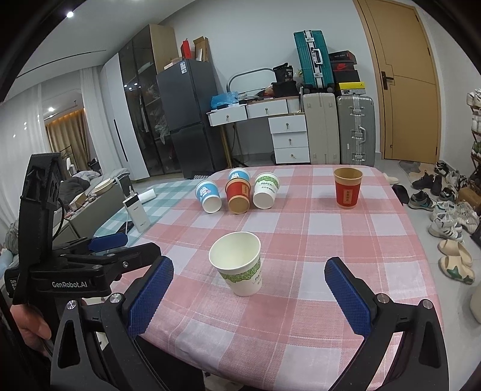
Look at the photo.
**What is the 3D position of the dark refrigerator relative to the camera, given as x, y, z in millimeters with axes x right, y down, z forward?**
(-666, -1324, 1634)

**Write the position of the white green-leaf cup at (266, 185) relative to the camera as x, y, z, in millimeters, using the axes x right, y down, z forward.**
(46, -60, 476)

